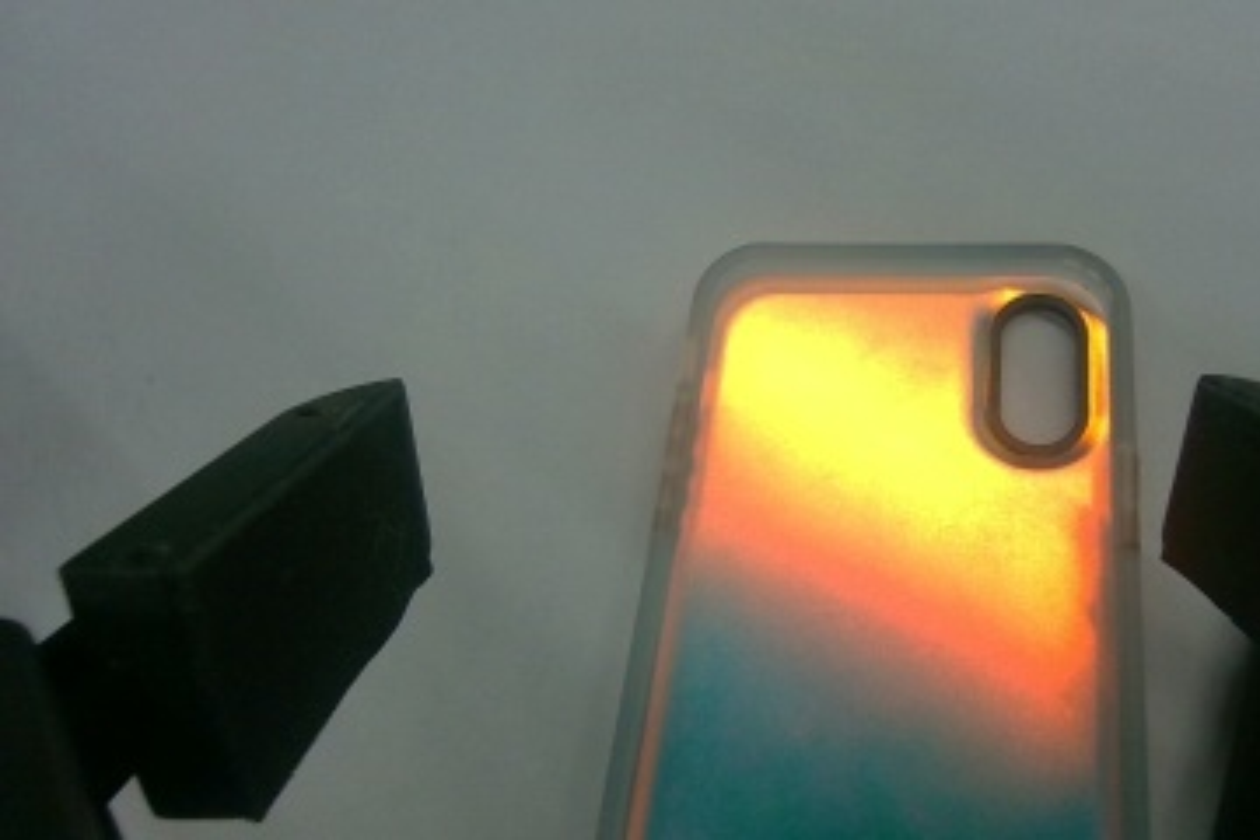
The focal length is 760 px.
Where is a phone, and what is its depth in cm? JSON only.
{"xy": [883, 684], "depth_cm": 11.6}
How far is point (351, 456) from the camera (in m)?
0.07
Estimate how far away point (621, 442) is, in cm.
14.0
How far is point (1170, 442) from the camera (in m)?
0.12
